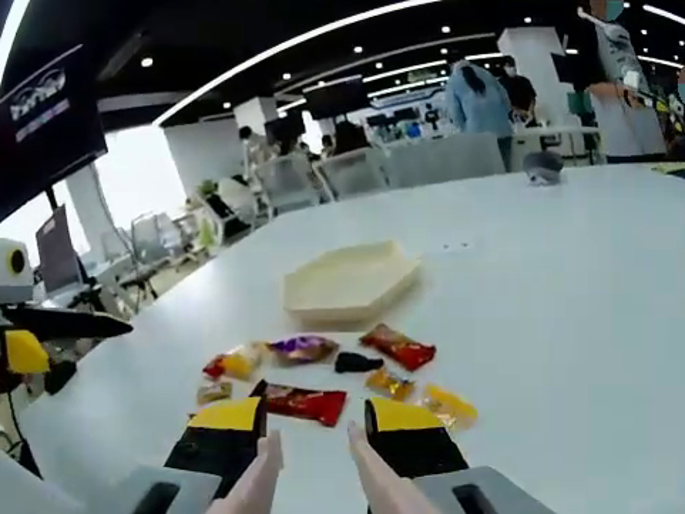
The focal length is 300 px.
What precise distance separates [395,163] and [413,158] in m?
0.075

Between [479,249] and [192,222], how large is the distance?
4.481 metres

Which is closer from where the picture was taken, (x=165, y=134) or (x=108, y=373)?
(x=108, y=373)

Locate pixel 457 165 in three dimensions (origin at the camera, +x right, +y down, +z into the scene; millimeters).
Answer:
(453, -352, 1078)

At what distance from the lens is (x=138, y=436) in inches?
9.41

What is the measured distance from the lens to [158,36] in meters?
2.305

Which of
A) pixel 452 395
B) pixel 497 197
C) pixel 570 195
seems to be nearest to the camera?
pixel 452 395

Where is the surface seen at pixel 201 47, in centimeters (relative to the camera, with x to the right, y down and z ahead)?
(-183.6, -287.2, 303.4)

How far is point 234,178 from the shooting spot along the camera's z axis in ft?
10.882

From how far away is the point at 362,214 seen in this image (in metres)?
0.879

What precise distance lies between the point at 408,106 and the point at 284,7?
11.483 ft

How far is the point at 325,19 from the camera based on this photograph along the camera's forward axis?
10.513 feet

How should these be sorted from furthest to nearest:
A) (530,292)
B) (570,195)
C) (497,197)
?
(497,197), (570,195), (530,292)

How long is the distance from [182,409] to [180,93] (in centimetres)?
515.4

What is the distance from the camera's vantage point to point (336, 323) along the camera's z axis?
1.254ft

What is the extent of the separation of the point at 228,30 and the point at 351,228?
149.54 inches

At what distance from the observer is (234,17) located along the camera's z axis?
2.599 m

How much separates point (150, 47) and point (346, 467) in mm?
4231

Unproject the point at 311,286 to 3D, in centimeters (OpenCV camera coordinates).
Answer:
(-5.1, 4.9, 49.0)

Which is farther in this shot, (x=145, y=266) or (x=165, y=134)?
(x=165, y=134)

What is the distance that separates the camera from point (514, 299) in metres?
0.317

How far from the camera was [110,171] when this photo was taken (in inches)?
146.83

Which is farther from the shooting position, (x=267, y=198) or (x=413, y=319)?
(x=267, y=198)
